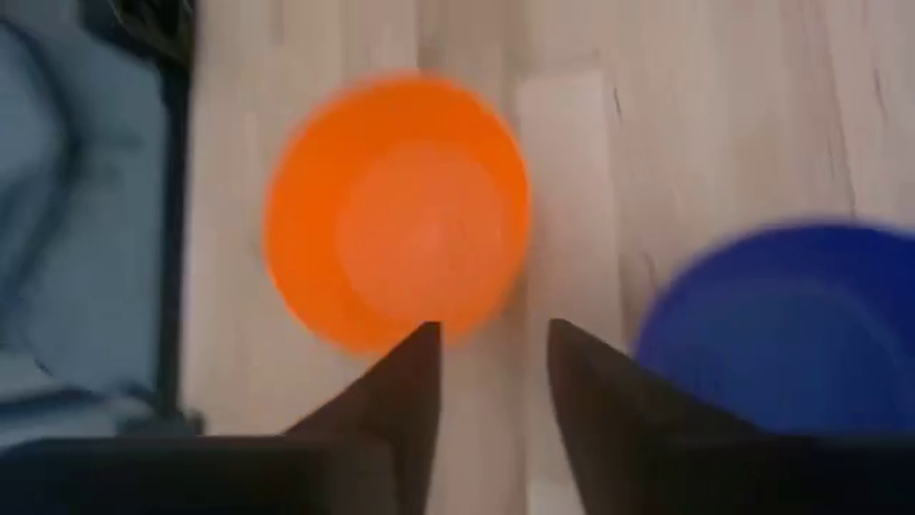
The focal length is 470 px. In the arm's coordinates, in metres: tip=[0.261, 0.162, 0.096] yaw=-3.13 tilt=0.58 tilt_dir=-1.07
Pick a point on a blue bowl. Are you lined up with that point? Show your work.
Blue bowl: at (794, 322)
Spot straight below the gripper: (546, 334)
Offset right in the image ≈ 0.095 m
Offset up in the image ≈ 0.005 m
Image right, in the arm's axes = (cos(yaw), sin(yaw)) = (cos(-3.13), sin(-3.13)) = (-1.000, -0.012)
Image up, in the arm's axes = (-sin(yaw), cos(yaw)) = (0.012, -1.000)
Move = offset right × image right + offset up × image up = 0.095 × (-1.000, -0.012) + 0.005 × (0.012, -1.000) = (-0.095, -0.006) m
New position = tip + move = (0.261, 0.162) + (-0.095, -0.006) = (0.166, 0.156) m
Length of the move = √((-0.095)² + (-0.006)²) = 0.095 m
Lined up (within 0.02 m)? 0.095 ≥ 0.02, so no
